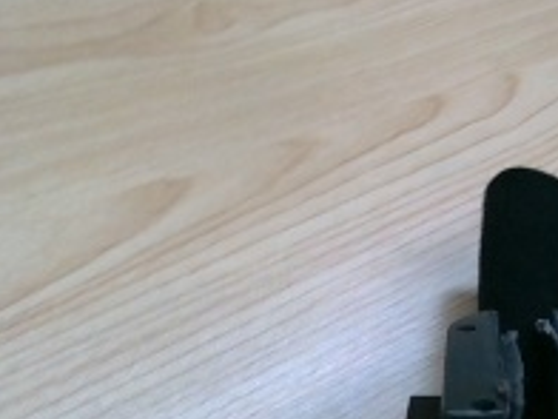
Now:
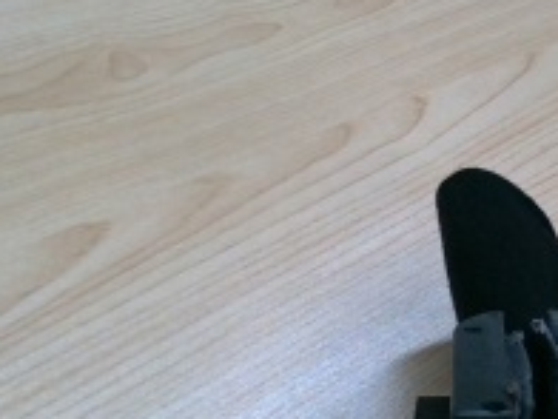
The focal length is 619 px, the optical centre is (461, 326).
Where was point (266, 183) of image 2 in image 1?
[354, 151]
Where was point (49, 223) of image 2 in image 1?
[131, 175]
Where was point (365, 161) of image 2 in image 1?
[456, 136]
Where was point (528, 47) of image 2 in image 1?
out of view
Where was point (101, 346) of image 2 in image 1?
[181, 309]
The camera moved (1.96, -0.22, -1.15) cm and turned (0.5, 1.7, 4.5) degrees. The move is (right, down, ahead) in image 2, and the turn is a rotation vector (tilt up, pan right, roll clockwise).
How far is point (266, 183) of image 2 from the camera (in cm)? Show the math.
Same point in image 1: (354, 151)
Lens distortion: small
Corrected for the turn = (354, 151) rotated by (-0.5, -1.7, -4.5) degrees = (322, 165)
Shift in x = 322 - 266 = 56 px
Pixels from centre = 322 - 461 = -139 px
Depth = (focal length × move right - pixels from centre × move ahead) / shift = (619 × 1.96 - (-139) × (-1.15)) / 56 = (1213.24 - 159.85) / 56 = 1053.39 / 56 = 18.8 cm
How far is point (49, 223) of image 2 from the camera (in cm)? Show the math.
Same point in image 1: (131, 175)
Lens distortion: small
Corrected for the turn = (131, 175) rotated by (-0.5, -1.7, -4.5) degrees = (97, 206)
Shift in x = 97 - 49 = 48 px
Pixels from centre = 97 - 461 = -364 px
Depth = (focal length × move right - pixels from centre × move ahead) / shift = (619 × 1.96 - (-364) × (-1.15)) / 48 = (1213.24 - 418.6) / 48 = 794.64 / 48 = 16.6 cm
